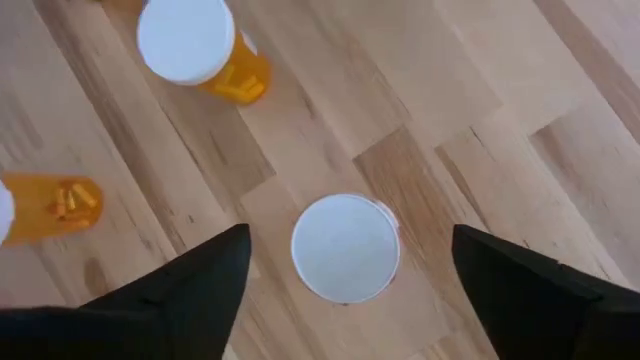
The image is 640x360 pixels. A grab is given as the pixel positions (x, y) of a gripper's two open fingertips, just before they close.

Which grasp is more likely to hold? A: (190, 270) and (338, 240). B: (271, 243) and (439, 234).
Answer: B

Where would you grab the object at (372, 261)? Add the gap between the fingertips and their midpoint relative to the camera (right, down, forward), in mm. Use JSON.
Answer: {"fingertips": [[291, 204], [413, 267]], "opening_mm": 68, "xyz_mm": [13, 27, 162]}

